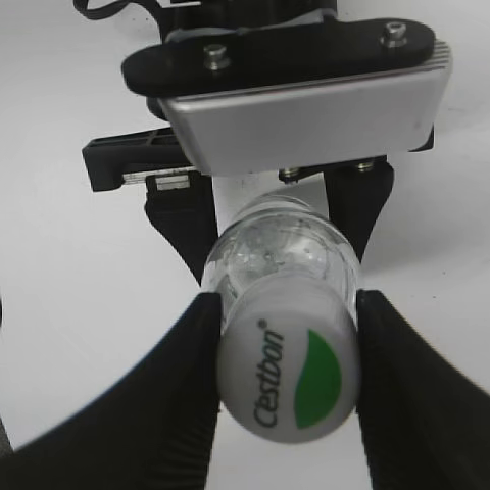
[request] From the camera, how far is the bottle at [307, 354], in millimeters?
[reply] Roughly 98 millimeters
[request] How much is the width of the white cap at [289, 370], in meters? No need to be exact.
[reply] Roughly 0.03 meters
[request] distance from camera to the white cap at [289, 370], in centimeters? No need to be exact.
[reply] Roughly 10 centimeters
